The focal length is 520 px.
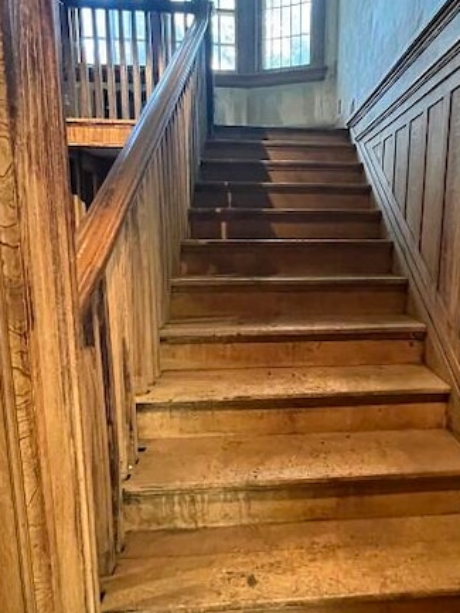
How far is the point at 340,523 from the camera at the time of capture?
61.6 inches

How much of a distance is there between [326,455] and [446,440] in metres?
0.45

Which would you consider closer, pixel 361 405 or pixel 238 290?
pixel 361 405

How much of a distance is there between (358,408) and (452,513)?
1.54 ft

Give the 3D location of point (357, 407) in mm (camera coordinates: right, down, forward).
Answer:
(475, 370, 1852)

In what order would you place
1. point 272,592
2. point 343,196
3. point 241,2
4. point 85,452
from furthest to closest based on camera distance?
point 241,2
point 343,196
point 272,592
point 85,452

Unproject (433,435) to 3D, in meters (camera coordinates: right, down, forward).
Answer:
(0.74, 0.47, 1.78)

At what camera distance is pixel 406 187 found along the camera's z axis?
2.51m

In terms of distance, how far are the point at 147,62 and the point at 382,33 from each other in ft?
5.92

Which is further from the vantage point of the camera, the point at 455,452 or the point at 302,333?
the point at 302,333

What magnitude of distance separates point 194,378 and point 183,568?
29.6 inches

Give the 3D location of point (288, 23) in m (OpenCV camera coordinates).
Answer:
(0.76, -3.46, 6.45)

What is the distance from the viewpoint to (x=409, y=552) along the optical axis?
1.41 m

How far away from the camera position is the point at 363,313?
95.2 inches

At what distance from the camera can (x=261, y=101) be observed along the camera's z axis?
6.72m

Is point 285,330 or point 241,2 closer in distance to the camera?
point 285,330

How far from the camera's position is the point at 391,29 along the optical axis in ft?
10.0

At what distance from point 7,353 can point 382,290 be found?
193cm

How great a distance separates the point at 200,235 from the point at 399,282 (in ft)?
3.62

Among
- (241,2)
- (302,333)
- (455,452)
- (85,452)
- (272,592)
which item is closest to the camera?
(85,452)

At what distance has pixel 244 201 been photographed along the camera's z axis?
314cm

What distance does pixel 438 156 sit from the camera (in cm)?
204

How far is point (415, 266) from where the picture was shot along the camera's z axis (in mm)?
2316
